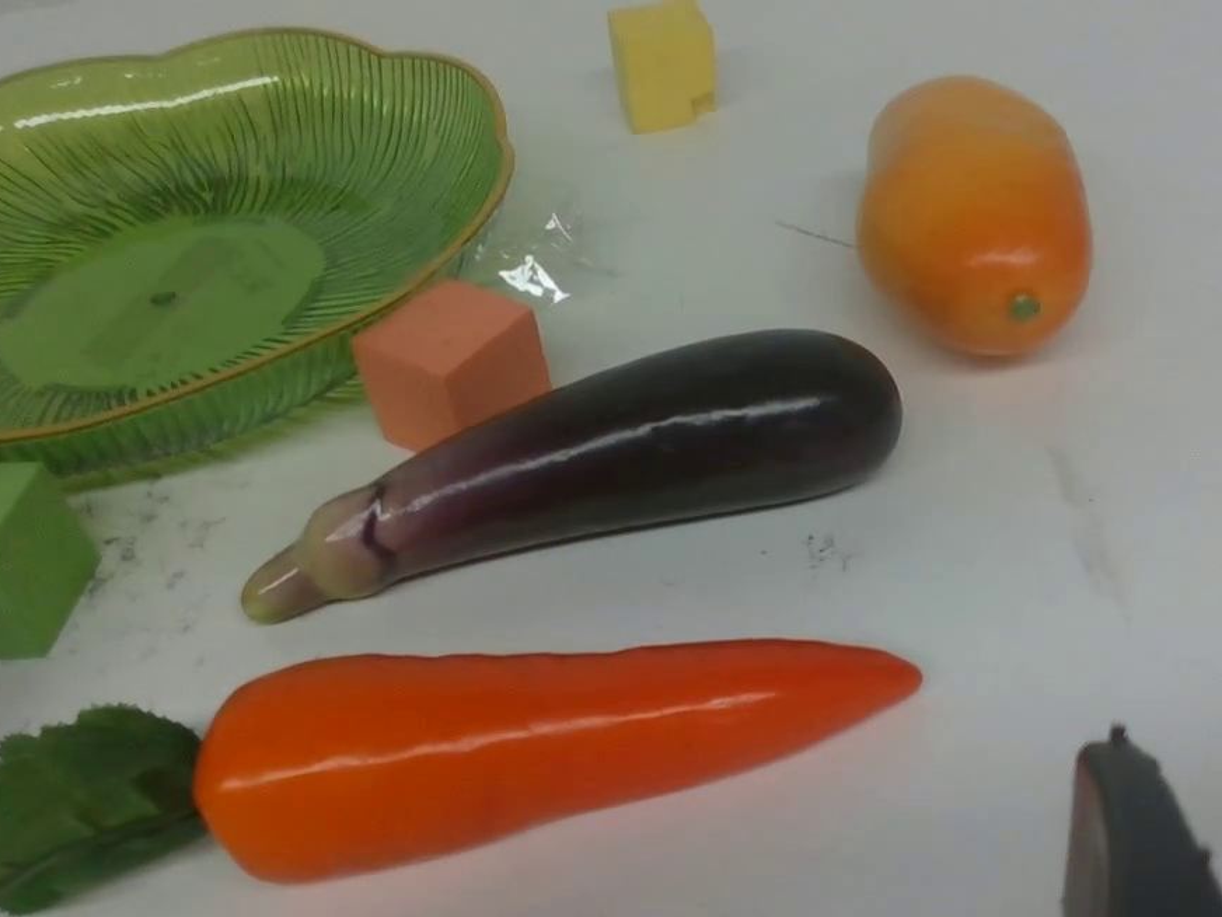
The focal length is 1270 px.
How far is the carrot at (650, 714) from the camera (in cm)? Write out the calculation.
Real span: about 14.9 cm
Opposite edges: (194, 790), (917, 670)
Apparent span = sqrt((917 - 194)^2 + (790 - 670)^2) = 733 px
Distance from the camera = focal length * real span / apparent span = 1270 * 14.9 / 733 = 25.8 cm
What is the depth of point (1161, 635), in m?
0.295
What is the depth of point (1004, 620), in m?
0.301
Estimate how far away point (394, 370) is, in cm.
33.6
